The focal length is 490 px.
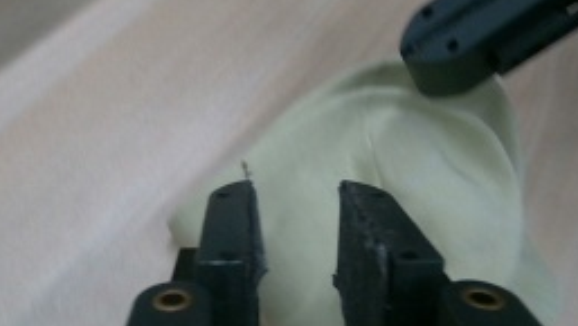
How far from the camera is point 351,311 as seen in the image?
9.1cm

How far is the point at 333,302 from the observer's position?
0.12 metres

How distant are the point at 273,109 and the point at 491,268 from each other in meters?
0.09

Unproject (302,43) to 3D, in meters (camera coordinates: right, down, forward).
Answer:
(0.005, -0.046, 0.195)

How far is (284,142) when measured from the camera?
15.2 centimetres

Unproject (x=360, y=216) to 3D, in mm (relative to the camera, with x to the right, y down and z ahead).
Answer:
(13, 10, 89)

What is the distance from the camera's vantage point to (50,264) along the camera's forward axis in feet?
0.42

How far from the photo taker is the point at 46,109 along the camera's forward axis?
0.15 metres

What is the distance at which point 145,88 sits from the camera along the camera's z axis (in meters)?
0.17

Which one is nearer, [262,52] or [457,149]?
[457,149]

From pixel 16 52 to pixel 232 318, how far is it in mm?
136

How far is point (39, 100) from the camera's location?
15.4cm

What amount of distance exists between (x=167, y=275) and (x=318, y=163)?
0.06 meters

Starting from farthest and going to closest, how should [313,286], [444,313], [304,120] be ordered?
[304,120]
[313,286]
[444,313]

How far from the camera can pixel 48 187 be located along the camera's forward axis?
14.0 centimetres

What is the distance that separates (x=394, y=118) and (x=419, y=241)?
78 millimetres

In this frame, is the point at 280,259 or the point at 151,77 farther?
the point at 151,77

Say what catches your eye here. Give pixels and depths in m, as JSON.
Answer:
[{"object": "cloth", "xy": [410, 187], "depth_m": 0.135}]
